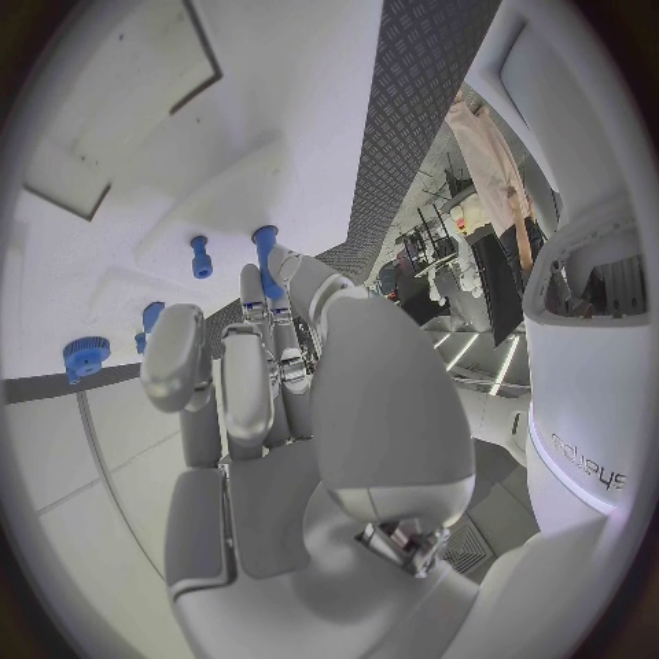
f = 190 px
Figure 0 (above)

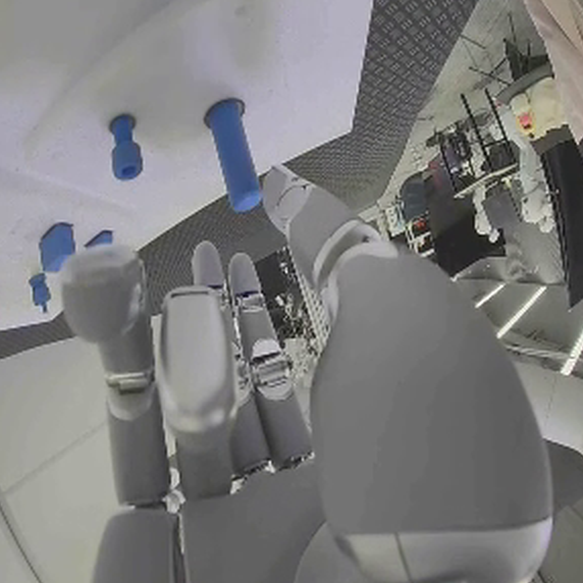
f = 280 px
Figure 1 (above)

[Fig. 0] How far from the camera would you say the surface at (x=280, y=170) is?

9.4 cm

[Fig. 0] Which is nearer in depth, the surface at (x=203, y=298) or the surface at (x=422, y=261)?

The surface at (x=203, y=298)

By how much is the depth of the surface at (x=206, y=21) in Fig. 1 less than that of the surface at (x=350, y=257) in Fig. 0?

24.1 cm

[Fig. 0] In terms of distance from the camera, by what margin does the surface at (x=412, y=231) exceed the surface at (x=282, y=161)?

201.6 cm

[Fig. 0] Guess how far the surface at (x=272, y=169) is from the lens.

9.0 cm

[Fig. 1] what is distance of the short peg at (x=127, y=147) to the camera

9.7 cm

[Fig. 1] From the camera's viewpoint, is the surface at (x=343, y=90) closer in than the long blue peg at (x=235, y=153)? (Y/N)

N

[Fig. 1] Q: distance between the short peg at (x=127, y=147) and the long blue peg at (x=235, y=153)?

4.8 cm

